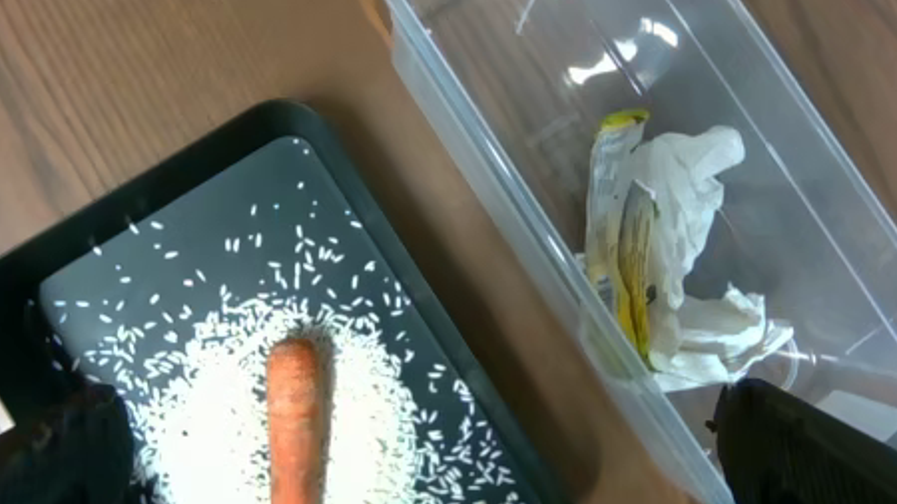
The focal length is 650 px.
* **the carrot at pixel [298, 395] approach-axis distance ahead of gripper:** 17 centimeters
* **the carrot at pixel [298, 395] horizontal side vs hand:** left
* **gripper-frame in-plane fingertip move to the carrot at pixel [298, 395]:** left by 6 centimeters, down by 16 centimeters
